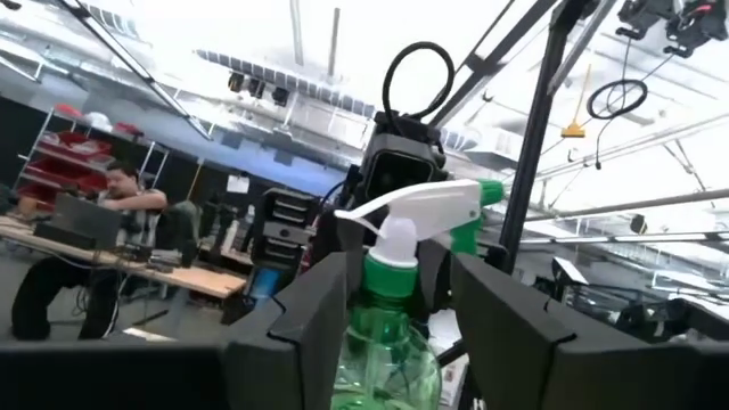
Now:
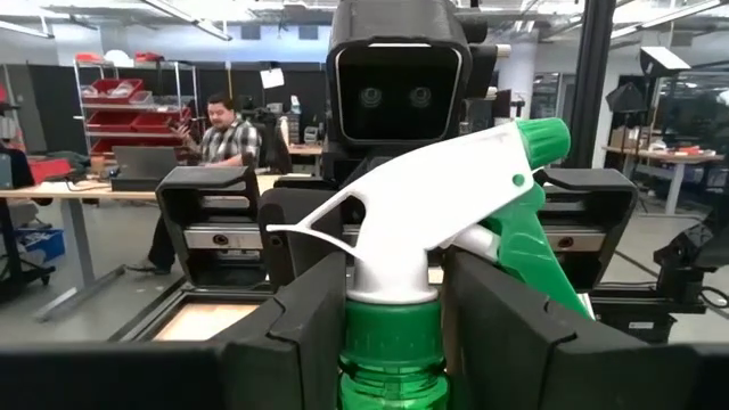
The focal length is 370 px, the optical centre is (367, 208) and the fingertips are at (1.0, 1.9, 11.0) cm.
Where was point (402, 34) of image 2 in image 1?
[410, 152]
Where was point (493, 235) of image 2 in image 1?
[452, 238]
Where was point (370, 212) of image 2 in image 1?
[393, 213]
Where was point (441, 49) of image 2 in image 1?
[425, 164]
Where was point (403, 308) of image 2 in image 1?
[401, 270]
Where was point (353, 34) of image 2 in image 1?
[387, 146]
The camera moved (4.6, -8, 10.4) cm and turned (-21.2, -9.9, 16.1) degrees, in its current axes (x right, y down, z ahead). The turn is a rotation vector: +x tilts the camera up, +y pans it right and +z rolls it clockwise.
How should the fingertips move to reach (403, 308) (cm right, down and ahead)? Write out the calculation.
In image 1: (401, 270)
Lens distortion: small
With the camera's turn undone = (401, 270) rotated by (21.2, 9.9, -16.1) degrees = (465, 111)
Shift in y = 111 - 308 = -197 px
Pixels from centre = 111 - 208 = -97 px
Depth = (focal length × move down - pixels from centre × move ahead) / shift = (370 × (-8) - (-97) × 10.4) / (-197) = (-2960 - (-1008.8)) / (-197) = -1951.2 / (-197) = 9.9 cm
Right of the camera = (x - centre x) × depth / focal length = (403 - 367) × 9.9 / 370 = 1.0 cm
Down from the camera = (y - centre y) × depth / focal length = (308 - 208) × 9.9 / 370 = 2.7 cm
Offset = (right, down, depth) - fingertips = (1.0, 2.7, 9.9) - (1.0, 1.9, 11.0) = (0.0, 0.8, -1.1) cm
If I closed now, would that point be between the fingertips? yes
